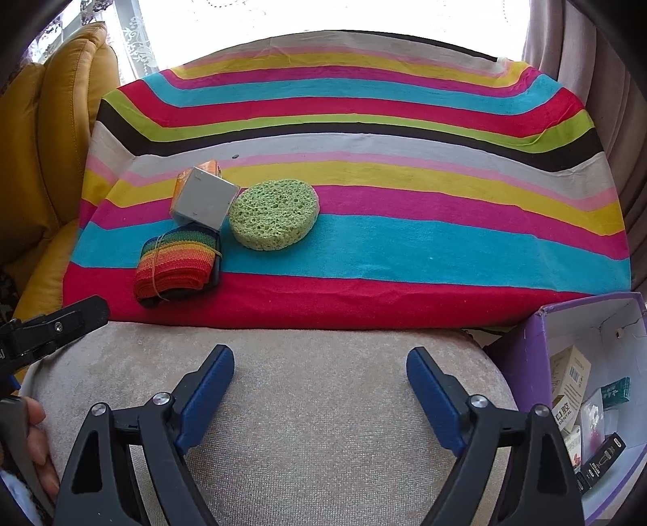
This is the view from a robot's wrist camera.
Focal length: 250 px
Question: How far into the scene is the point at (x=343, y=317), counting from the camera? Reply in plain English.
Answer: The camera is 16.0 cm from the point at (x=343, y=317).

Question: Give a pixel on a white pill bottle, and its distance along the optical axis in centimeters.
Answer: I don't see any white pill bottle in this image.

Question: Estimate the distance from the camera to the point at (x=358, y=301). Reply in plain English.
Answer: I'd estimate 16.4 cm.

